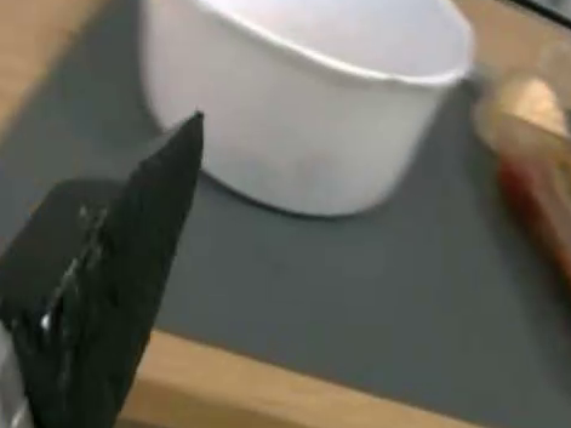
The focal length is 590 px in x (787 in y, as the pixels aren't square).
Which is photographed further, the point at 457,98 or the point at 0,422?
the point at 457,98

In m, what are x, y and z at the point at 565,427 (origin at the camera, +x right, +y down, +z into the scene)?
(0.156, 0.089, 0.314)

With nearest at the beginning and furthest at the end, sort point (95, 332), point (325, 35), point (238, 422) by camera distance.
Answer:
point (95, 332) < point (238, 422) < point (325, 35)

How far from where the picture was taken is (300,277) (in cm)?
33.8

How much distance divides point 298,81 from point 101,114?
5.59 inches

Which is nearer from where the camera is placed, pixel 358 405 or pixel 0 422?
pixel 0 422

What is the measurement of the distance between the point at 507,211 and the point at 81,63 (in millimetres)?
316

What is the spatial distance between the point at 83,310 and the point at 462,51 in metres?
0.341

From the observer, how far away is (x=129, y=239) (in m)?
0.104

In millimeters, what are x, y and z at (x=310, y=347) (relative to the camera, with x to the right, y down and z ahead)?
(15, 51, 309)

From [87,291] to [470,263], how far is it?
1.084 feet

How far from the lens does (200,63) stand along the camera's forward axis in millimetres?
326

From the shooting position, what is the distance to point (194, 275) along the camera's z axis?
0.320 metres

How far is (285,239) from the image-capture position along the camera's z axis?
353mm

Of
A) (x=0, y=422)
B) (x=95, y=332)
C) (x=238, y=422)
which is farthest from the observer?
(x=238, y=422)

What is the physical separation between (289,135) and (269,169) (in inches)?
0.93

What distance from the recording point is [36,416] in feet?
0.281

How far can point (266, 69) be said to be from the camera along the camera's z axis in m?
0.306

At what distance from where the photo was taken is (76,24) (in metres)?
0.442

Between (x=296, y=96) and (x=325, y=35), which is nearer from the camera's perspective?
(x=296, y=96)

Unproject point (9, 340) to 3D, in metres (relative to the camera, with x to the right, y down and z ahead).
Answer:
(-0.035, 0.012, 0.083)

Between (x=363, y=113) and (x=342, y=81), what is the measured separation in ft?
0.073

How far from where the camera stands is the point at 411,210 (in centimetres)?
40.7
